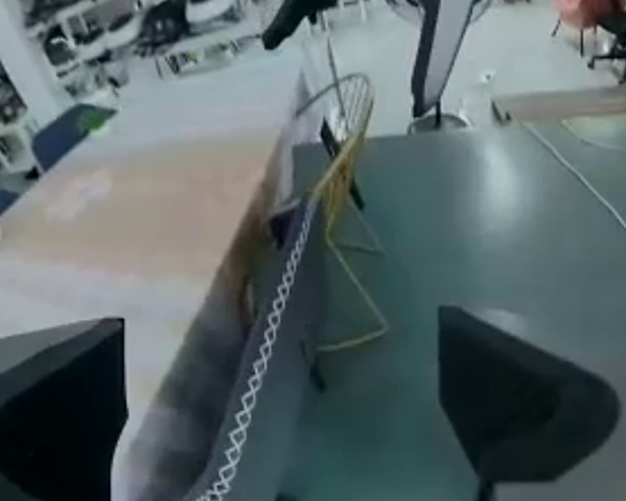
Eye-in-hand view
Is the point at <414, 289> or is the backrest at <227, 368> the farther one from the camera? point at <414, 289>
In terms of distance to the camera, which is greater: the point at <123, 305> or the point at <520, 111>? point at <520, 111>
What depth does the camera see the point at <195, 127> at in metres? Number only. 0.736
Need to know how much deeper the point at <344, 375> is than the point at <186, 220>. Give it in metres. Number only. 0.589
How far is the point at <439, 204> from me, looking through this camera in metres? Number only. 1.445
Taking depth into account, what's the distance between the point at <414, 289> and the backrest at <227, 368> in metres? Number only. 0.891
